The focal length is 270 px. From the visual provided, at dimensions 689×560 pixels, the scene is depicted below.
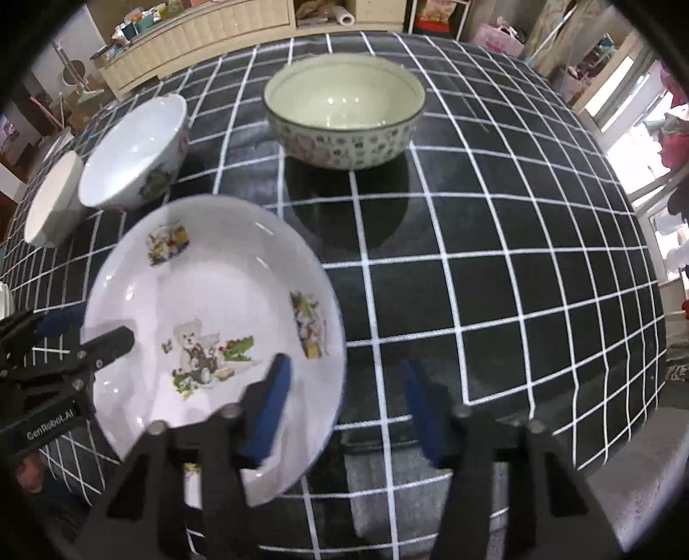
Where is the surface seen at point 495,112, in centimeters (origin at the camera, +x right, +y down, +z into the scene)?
(16.7, -19.9, 20.5)

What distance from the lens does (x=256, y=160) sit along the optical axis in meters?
0.184

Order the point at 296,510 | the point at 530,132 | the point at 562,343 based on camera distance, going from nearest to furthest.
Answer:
the point at 296,510, the point at 562,343, the point at 530,132

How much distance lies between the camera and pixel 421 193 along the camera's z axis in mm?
175

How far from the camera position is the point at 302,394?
0.405 feet

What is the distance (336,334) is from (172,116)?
22.6 centimetres

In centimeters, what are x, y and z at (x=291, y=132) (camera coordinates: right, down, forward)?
(-3.1, -9.1, 12.9)

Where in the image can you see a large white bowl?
[133,151]

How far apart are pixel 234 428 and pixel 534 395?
0.184 m

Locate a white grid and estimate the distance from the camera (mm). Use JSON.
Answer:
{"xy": [495, 259], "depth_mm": 163}

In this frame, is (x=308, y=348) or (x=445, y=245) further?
(x=445, y=245)

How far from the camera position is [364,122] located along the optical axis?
0.592 feet

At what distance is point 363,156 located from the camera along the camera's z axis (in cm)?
14.2

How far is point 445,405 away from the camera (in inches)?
3.19

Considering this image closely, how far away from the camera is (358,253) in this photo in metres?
0.164

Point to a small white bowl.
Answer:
(52, 197)

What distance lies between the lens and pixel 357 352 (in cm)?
15.0

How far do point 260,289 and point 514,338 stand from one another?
0.166 metres

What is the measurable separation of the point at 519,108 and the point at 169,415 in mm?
458

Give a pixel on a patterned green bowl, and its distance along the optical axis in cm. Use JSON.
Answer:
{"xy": [344, 112], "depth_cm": 17.9}

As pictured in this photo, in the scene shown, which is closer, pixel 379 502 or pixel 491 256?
pixel 379 502
